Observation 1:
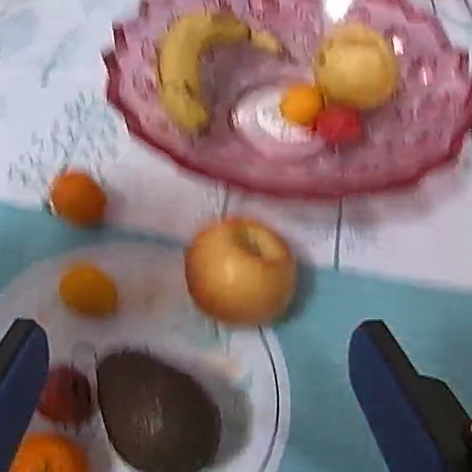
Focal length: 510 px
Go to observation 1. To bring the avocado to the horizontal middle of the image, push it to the right.
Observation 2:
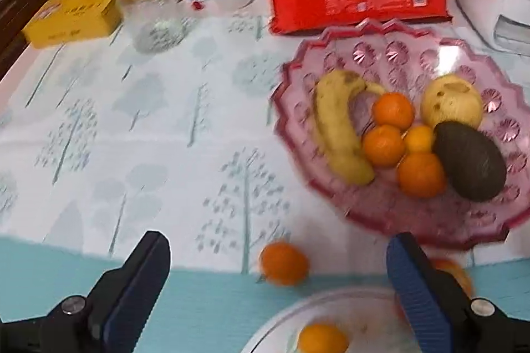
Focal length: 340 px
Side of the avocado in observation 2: right.
